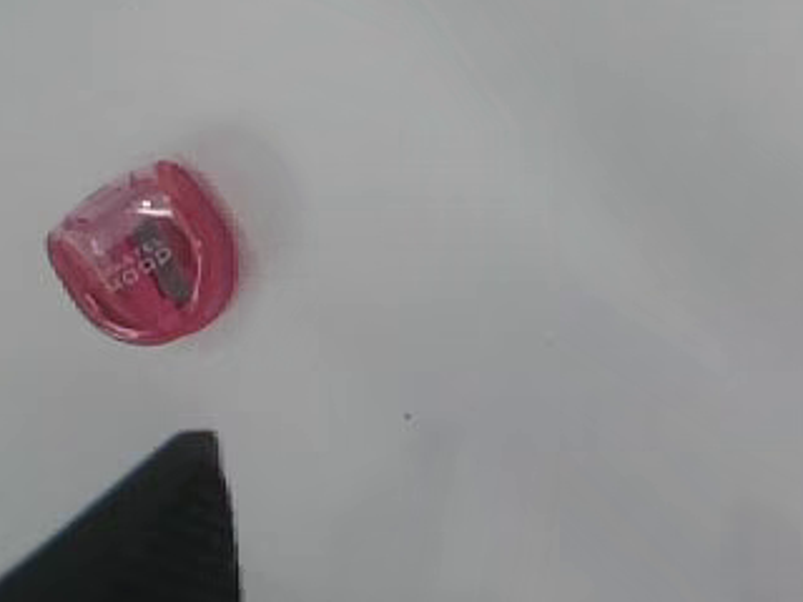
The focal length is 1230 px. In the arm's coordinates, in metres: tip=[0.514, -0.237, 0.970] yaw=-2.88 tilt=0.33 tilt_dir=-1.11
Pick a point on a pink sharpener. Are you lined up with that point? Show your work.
Pink sharpener: at (146, 254)
Spot straight below the gripper: (590, 233)
Offset right in the picture: about -0.104 m
Offset up in the picture: about -0.003 m
Picture right, in the arm's axes = (cos(yaw), sin(yaw)) = (cos(-2.88), sin(-2.88)) = (-0.966, -0.259)
Picture up, in the arm's axes = (-sin(yaw), cos(yaw)) = (0.259, -0.966)
Move = offset right * picture right + offset up * picture up = -0.104 * (-0.966, -0.259) + (-0.003) * (0.259, -0.966) = (0.100, 0.030) m
Goal = tip + move = (0.514, -0.237) + (0.100, 0.030) = (0.614, -0.207) m
Length of the move = sqrt(0.100^2 + 0.030^2) = 0.104 m
Lined up (within 0.02 m)? 0.104 >= 0.02, so no
